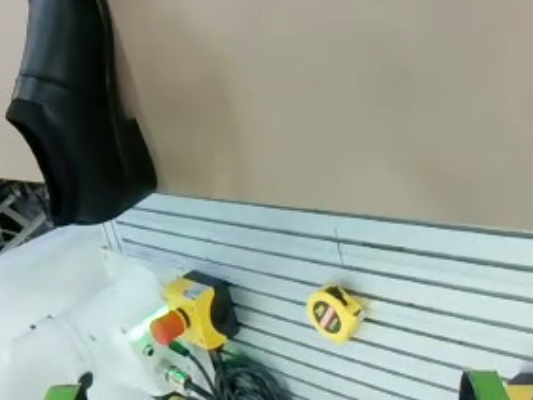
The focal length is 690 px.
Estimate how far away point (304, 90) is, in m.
0.445
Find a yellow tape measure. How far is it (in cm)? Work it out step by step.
Position in the image: (332, 308)
Edge pixels: (315, 293), (354, 332)
Span in the image = sqrt((354 - 315)^2 + (332 - 293)^2) = 55 px
Physical span: about 5.8 cm
Distance from the camera = focal length * physical span / span in the image = 690 * 5.8 / 55 = 72.8 cm
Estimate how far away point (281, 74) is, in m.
0.453
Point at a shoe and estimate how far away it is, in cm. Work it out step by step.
Position in the image: (88, 146)
Edge pixels: (15, 86), (112, 59)
Span in the image = sqrt((112 - 15)^2 + (86 - 59)^2) = 101 px
Physical span: about 8.8 cm
Distance from the camera = focal length * physical span / span in the image = 690 * 8.8 / 101 = 60.1 cm
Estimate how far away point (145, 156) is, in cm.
61.2
